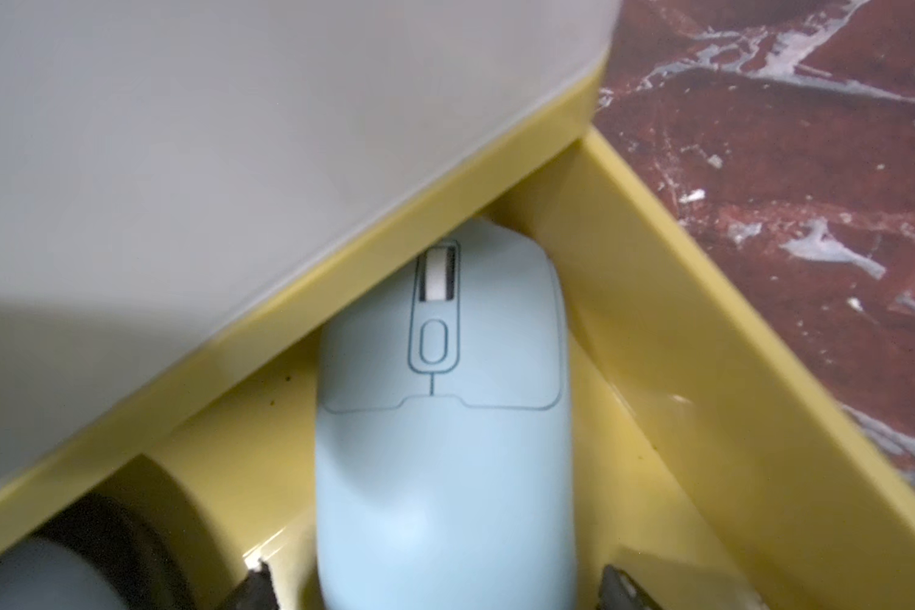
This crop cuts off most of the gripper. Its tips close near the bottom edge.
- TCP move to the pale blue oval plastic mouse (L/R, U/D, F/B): right by 0.1 inches; up by 1.3 inches; back by 0.1 inches
